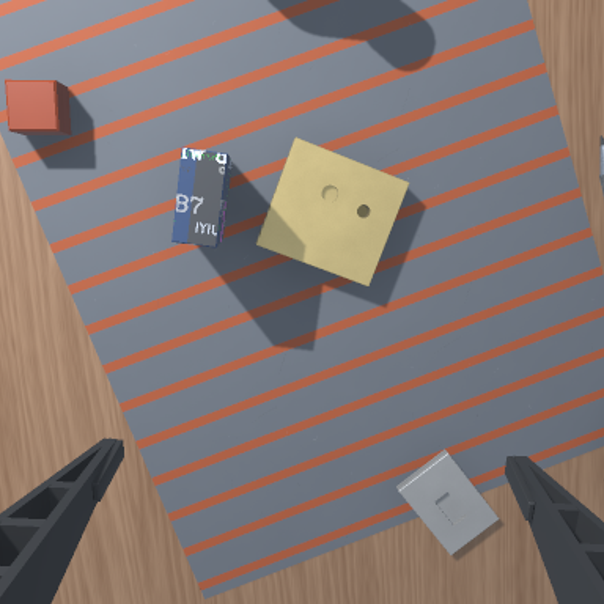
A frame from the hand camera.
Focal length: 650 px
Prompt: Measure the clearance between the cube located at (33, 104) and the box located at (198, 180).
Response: around 3.5 inches

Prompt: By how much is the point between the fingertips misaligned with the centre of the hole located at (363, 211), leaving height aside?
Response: around 3.4 inches

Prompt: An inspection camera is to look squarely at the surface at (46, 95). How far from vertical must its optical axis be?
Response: around 2°

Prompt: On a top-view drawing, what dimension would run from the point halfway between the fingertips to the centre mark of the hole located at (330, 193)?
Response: around 3.1 inches

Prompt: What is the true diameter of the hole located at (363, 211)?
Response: around 0.4 inches

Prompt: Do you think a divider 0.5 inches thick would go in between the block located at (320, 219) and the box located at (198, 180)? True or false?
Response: true

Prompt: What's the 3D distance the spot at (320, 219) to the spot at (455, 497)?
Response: around 10.0 inches

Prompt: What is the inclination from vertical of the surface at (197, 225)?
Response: around 90°

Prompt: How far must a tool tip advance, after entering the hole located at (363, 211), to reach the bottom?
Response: around 0.6 inches

